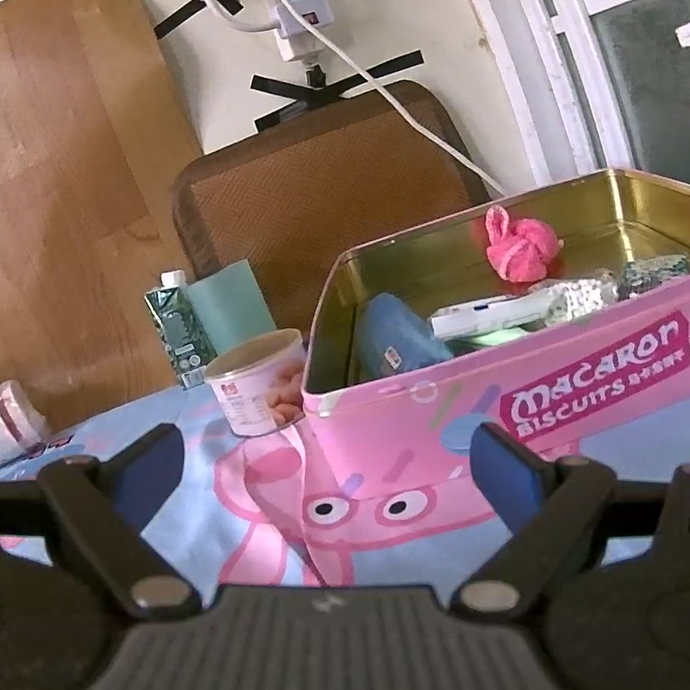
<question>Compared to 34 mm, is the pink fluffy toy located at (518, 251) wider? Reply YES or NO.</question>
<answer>YES.</answer>
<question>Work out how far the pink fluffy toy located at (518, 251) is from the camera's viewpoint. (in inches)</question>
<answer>Roughly 18.0 in.</answer>
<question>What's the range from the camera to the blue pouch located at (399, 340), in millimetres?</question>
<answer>Roughly 352 mm.</answer>
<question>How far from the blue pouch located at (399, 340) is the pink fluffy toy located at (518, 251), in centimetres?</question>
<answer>Roughly 17.3 cm.</answer>
